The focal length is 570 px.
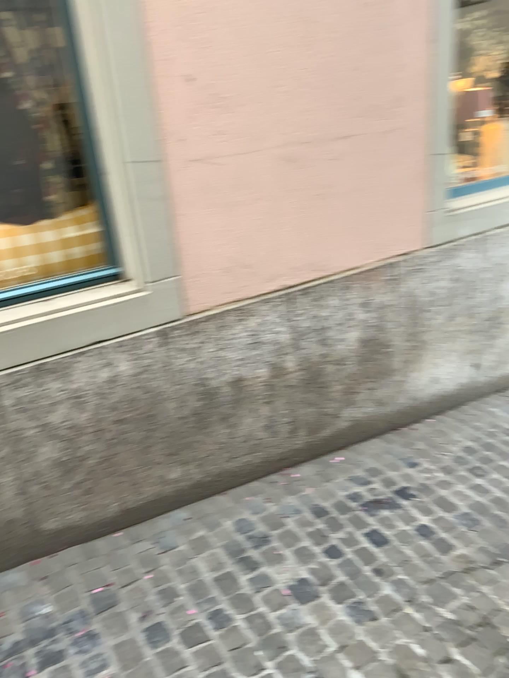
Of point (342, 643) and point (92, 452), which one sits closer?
point (342, 643)

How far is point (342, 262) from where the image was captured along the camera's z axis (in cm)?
256

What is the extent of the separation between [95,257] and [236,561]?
1.28m

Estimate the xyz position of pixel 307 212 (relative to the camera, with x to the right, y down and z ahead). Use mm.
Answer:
(228, -504, 2383)

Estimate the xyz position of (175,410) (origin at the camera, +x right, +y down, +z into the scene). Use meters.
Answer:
(-0.32, 0.32, 2.30)

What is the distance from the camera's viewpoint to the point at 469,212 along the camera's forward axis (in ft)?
9.39

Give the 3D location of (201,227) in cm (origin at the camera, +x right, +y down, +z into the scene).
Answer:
(-20, -40, 216)

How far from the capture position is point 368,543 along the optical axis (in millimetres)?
2234

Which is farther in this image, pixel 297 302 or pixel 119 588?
pixel 297 302

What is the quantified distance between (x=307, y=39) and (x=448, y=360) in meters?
1.79

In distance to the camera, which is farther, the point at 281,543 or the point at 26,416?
the point at 281,543

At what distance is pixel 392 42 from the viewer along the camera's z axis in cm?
235

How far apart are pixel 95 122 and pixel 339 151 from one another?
0.98 metres

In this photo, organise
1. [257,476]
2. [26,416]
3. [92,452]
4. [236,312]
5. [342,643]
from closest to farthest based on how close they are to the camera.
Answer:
1. [342,643]
2. [26,416]
3. [92,452]
4. [236,312]
5. [257,476]

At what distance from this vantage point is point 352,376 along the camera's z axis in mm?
2750

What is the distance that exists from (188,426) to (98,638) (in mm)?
828

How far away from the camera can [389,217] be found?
8.61 feet

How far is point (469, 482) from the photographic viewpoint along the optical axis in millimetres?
2615

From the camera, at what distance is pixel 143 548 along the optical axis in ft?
7.22

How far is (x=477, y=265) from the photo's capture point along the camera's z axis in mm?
3010

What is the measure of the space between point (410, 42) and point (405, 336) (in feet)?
4.39

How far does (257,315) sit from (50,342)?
84cm

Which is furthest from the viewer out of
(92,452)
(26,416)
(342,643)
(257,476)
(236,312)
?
(257,476)
